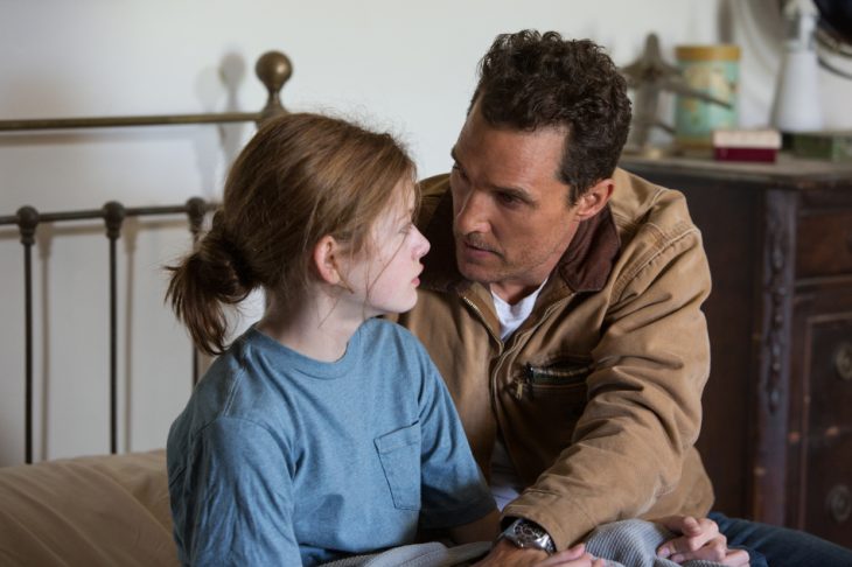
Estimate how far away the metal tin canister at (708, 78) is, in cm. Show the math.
Edges: (708, 44), (707, 147)
Actual size ≈ 17.7 cm
Size in pixels = √((708 - 707)² + (147 - 44)²) = 103 px
Focal length ≈ 2170 px
Distance from the camera = focal length × actual size / size in pixels = 2170 × 17.7 / 103 = 372.9 cm
